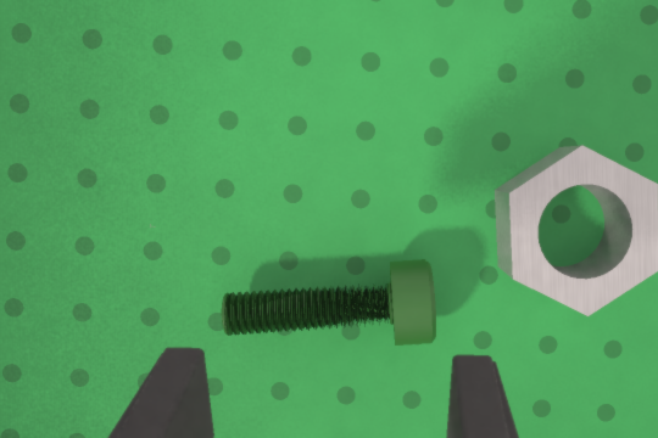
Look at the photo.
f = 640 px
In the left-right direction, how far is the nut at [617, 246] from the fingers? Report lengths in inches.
2.8 in to the right or so.

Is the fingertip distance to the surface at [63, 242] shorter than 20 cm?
Yep.

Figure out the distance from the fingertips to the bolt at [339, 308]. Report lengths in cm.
I estimate 6.0 cm.

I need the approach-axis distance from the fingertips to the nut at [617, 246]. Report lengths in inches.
Close to 2.6 in.

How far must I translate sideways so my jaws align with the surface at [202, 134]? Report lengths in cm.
Something like 4.3 cm to the left.

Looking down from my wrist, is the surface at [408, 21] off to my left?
Nope.

